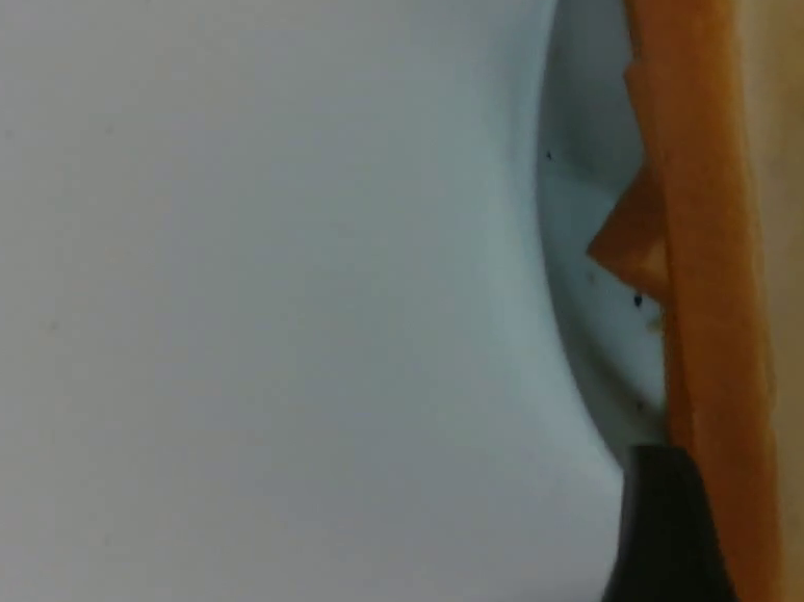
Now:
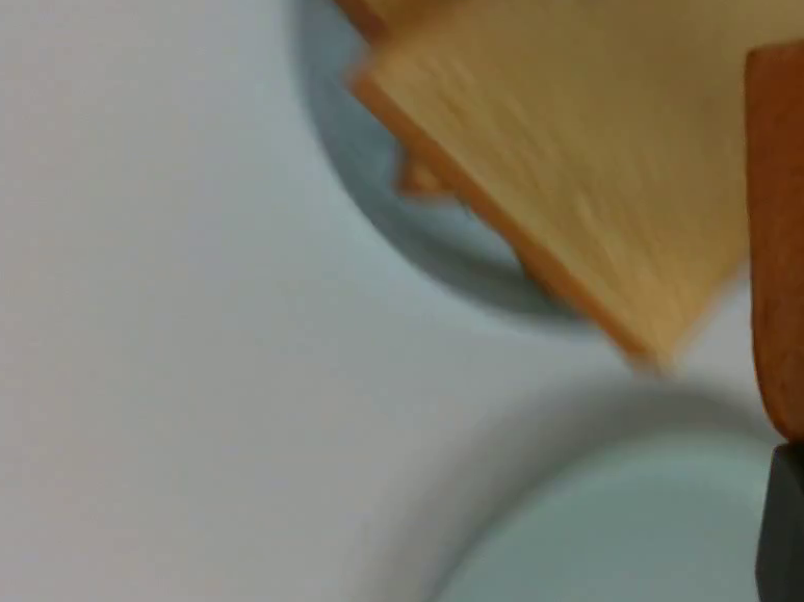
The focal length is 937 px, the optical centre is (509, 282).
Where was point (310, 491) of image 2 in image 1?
[300, 539]
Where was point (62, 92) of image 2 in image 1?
out of view
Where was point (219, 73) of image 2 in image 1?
out of view
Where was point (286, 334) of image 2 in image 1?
[361, 316]
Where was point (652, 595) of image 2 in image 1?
out of view
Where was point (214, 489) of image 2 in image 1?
[177, 493]
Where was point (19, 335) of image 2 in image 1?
out of view
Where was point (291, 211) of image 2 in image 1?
[439, 156]
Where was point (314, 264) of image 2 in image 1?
[435, 238]
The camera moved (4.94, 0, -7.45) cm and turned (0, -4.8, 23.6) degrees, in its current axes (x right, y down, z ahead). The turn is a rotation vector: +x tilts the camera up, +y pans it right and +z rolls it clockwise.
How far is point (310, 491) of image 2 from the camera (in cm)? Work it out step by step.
Same point in image 1: (300, 539)
Lens distortion: small
With the camera's turn undone = (300, 539) rotated by (0, 4.8, -23.6) degrees = (497, 582)
Disparity in x = 497 − 310 = 187 px
Pixels from centre = 497 − 509 = -12 px
Depth = (focal length × move right − pixels from centre × move ahead) ÷ disparity = (937 × 4.94 − (-12) × (-7.45)) ÷ 187 = (4628.78 − 89.4) ÷ 187 = 4539.38 ÷ 187 = 24.3 cm
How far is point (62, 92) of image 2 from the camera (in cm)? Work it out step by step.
Same point in image 1: out of view, so can't triangulate
Depth ≈ 21.8 cm
